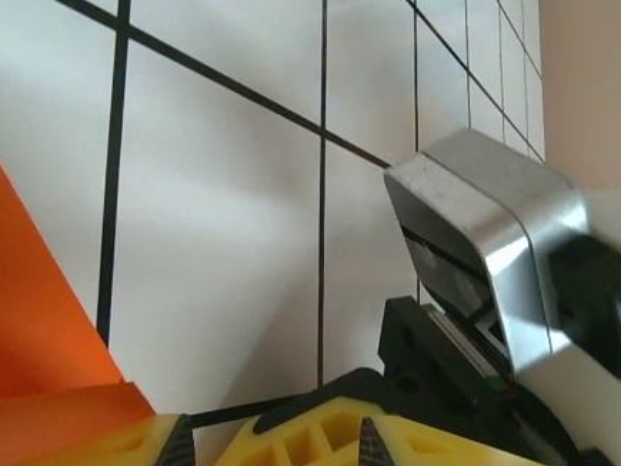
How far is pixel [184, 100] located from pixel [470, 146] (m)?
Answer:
Roughly 0.08 m.
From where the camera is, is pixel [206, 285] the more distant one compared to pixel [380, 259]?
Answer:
no
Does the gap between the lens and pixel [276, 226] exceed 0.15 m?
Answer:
yes
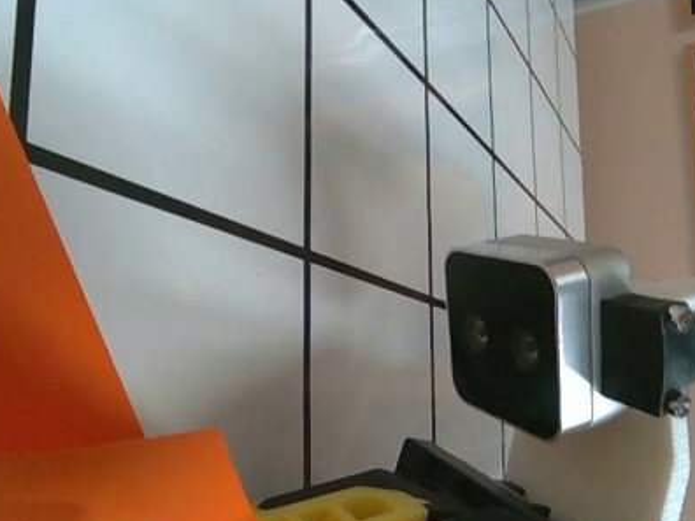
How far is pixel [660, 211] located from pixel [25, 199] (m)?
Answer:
Roughly 0.70 m.
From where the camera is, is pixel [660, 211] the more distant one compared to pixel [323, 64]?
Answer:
yes
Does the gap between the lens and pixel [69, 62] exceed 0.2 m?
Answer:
no
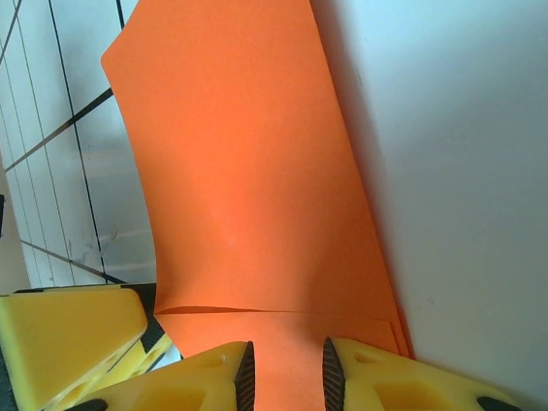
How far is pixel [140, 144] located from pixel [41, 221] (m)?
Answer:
Roughly 0.32 m.
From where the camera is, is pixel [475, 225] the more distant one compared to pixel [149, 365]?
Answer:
no
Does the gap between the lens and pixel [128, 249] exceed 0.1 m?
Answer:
yes
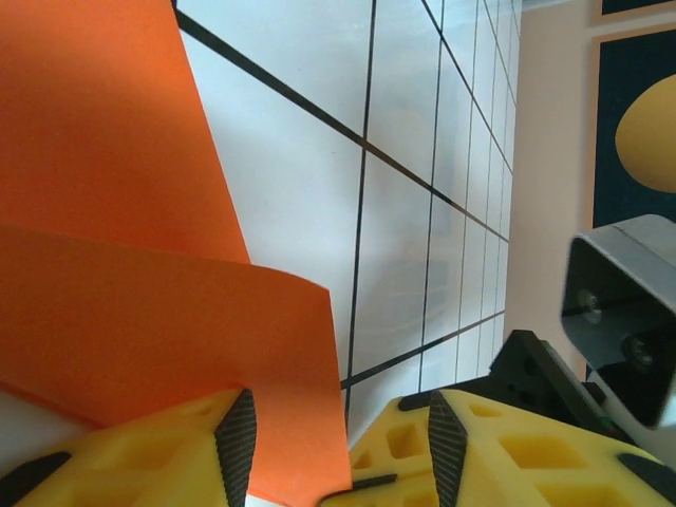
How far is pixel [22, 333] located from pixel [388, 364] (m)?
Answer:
Roughly 0.17 m.
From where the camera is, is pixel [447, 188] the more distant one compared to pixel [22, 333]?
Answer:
yes
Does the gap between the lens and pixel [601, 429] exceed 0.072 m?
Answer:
yes
